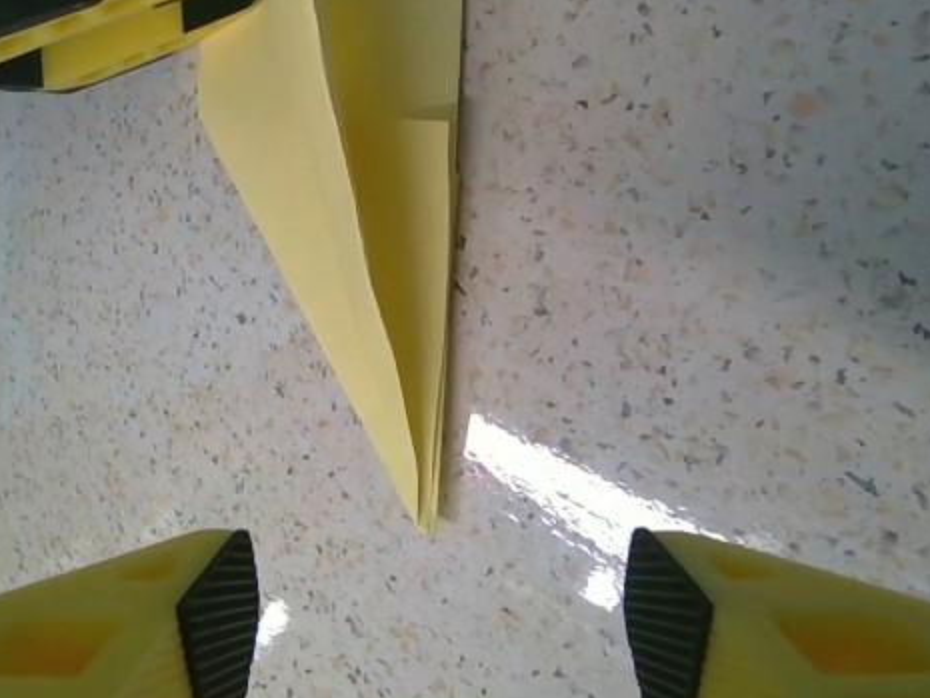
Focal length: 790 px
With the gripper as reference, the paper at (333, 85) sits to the left.
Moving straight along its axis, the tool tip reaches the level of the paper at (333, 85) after 12 cm.
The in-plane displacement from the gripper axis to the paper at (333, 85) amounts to 3 cm to the left and 3 cm up.
